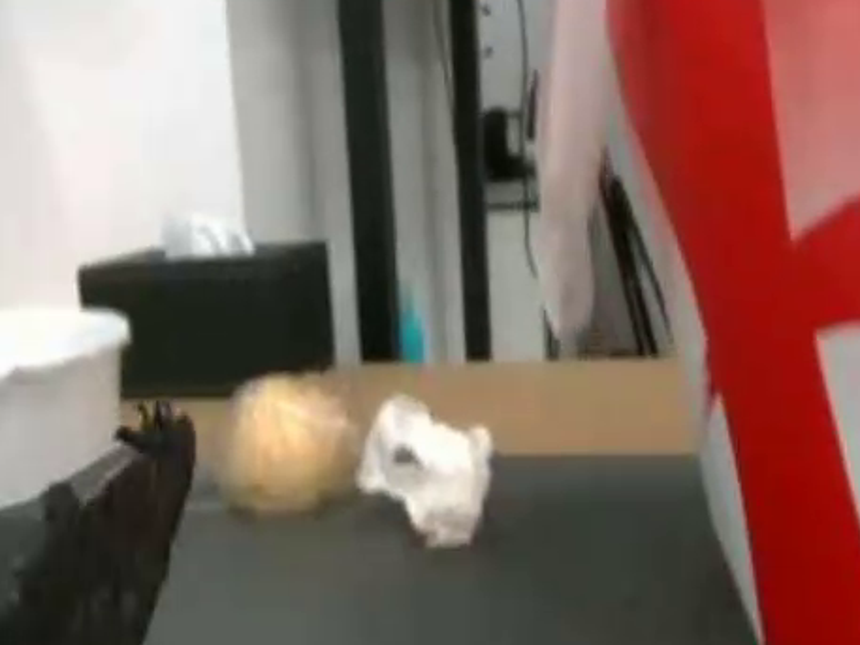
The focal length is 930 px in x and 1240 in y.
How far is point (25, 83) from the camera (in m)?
0.974
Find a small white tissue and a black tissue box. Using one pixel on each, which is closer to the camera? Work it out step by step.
Small white tissue: at (422, 461), depth ≈ 51.2 cm
Black tissue box: at (215, 320), depth ≈ 84.1 cm
Comparison: 51.2 < 84.1
Answer: small white tissue
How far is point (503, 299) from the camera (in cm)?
213.0
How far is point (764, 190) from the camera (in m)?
0.239
